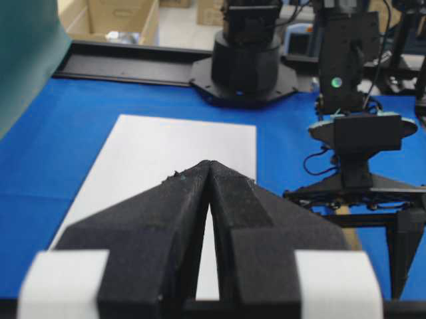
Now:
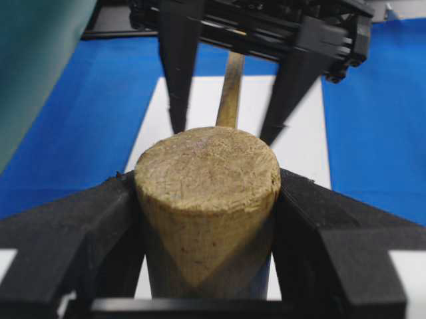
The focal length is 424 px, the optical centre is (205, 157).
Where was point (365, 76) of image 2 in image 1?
[290, 131]
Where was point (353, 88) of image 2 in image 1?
[281, 138]
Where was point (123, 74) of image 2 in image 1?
[88, 109]
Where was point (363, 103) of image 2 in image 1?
[287, 150]
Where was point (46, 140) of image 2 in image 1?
[13, 155]
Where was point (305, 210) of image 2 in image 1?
on the gripper
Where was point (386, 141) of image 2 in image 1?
[302, 179]
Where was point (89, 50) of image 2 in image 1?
[58, 87]
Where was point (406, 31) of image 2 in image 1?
hidden
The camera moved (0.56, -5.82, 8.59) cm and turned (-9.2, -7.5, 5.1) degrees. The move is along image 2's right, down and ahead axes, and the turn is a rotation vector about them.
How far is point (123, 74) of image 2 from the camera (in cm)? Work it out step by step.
Match in image 1: (88, 109)
Lens distortion: small
Corrected for the turn = (88, 109) rotated by (9.2, 7.5, -5.1) degrees = (137, 49)
Disparity in y = 49 - 74 = -25 px
Pixels from centre = 49 - 157 = -108 px
Depth = (focal length * move down - pixels from centre * move ahead) / disparity = (424 * (-5.82) - (-108) * 8.59) / (-25) = (-2467.68 - (-927.72)) / (-25) = -1539.96 / (-25) = 61.6 cm
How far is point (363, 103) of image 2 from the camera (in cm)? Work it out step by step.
Match in image 1: (287, 150)
Lens distortion: small
Corrected for the turn = (287, 150) rotated by (9.2, 7.5, -5.1) degrees = (344, 69)
Disparity in y = 69 - 103 = -34 px
Pixels from centre = 69 - 157 = -88 px
Depth = (focal length * move down - pixels from centre * move ahead) / disparity = (424 * (-5.82) - (-88) * 8.59) / (-34) = (-2467.68 - (-755.92)) / (-34) = -1711.76 / (-34) = 50.3 cm
